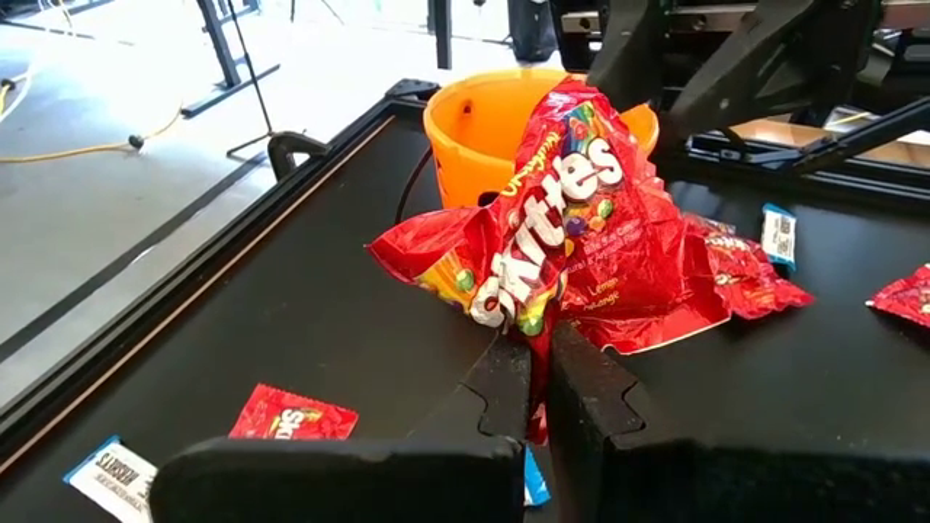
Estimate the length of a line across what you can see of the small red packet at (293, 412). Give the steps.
Physical span ≈ 7.5 cm
Endpoints: (244, 411), (357, 414)
Span in the image = √((357 − 244)² + (414 − 411)²) = 113 px
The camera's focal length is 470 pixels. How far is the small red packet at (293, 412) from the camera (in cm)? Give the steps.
Distance = focal length × physical span ÷ span in the image = 470 × 7.5 ÷ 113 = 31.2 cm
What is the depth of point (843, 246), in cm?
45.3
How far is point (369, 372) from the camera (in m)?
0.35
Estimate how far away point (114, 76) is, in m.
2.87
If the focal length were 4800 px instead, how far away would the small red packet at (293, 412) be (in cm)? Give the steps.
Distance = focal length × physical span ÷ span in the image = 4800 × 7.5 ÷ 113 = 318.6 cm
